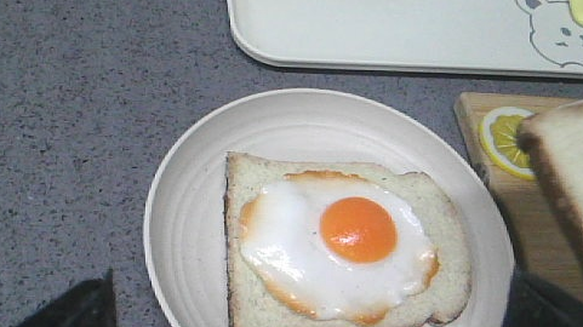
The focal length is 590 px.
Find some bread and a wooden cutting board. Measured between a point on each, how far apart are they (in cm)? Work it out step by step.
Bread: at (259, 319), depth ~ 28.5 cm
Wooden cutting board: at (544, 254), depth ~ 34.6 cm
Gap in the image plane ~ 16.2 cm
Depth gap = 34.6 - 28.5 = 6.1 cm
Total distance = sqrt(gap in the image plane**2 + depth gap**2) = sqrt(16.2**2 + 6.1**2) = 17.3 cm
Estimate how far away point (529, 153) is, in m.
0.241
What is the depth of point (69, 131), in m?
0.341
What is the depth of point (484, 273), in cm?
33.0
